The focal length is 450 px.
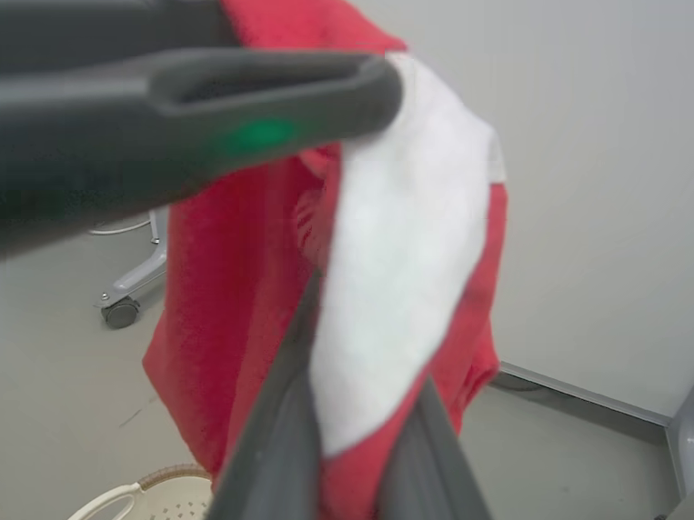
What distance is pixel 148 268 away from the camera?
0.900m

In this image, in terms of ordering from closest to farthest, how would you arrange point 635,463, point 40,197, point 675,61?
point 40,197 < point 675,61 < point 635,463

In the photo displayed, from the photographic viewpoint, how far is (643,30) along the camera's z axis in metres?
0.457

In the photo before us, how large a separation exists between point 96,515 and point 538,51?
2.202 feet

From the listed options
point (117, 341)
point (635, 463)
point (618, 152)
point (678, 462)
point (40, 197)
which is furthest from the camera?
point (117, 341)

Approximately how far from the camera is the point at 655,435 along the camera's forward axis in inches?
28.14

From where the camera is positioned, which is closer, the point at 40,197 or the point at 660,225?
the point at 40,197

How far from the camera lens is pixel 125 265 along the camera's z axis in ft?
3.419

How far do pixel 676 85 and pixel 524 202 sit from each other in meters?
0.210

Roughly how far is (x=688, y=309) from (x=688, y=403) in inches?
6.29

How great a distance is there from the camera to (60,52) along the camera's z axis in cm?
7.7

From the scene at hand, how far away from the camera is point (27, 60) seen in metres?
0.076

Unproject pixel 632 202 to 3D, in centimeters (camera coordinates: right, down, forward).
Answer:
(35.3, -7.2, 54.0)

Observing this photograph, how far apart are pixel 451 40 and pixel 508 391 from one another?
1.902 feet

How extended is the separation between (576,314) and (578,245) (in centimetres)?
11.1

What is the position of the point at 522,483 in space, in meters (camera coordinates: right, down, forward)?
(0.253, 0.323, 0.638)

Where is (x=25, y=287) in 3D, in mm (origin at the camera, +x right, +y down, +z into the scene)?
(-691, 60, 950)

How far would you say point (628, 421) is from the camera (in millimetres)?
738

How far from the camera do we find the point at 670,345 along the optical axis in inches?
23.60

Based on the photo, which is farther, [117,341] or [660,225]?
[117,341]

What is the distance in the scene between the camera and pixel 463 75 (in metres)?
0.560

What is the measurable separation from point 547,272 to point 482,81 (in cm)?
27.9

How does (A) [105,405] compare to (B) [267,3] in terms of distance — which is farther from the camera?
(A) [105,405]
